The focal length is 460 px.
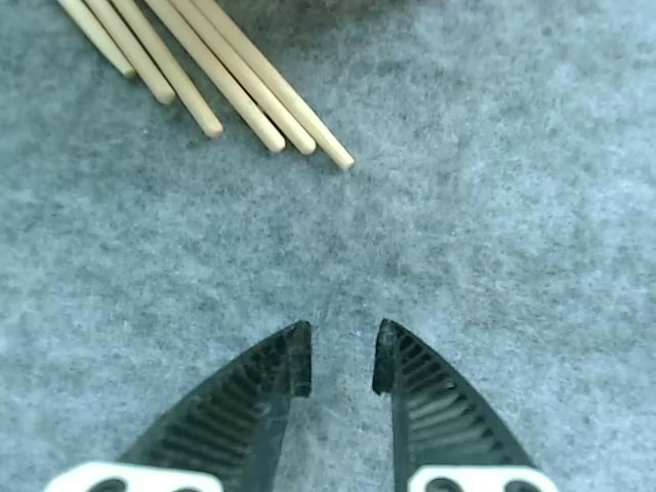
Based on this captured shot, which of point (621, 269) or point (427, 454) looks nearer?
point (427, 454)

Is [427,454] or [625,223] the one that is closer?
[427,454]

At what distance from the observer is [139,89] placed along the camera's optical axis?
0.146 meters

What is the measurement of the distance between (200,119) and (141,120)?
0.019 m

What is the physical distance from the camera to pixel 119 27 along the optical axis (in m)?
0.144

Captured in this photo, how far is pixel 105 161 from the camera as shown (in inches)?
5.57

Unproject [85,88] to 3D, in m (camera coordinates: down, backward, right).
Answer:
(-0.049, -0.145, -0.079)

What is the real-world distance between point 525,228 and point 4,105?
165 mm

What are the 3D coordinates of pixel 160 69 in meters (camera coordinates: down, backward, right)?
(-0.055, -0.144, -0.056)

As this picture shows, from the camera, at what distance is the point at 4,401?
130 mm

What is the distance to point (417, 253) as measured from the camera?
141 millimetres

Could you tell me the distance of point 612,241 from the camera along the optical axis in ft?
0.469

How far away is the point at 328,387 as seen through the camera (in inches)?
5.30

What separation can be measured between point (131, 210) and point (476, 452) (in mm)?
114

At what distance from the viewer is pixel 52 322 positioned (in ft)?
0.438

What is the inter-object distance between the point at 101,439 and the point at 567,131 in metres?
0.168

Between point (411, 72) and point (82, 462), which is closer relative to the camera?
point (82, 462)

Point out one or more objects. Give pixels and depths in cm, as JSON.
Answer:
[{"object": "loose chopsticks", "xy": [220, 86], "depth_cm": 14.4}]
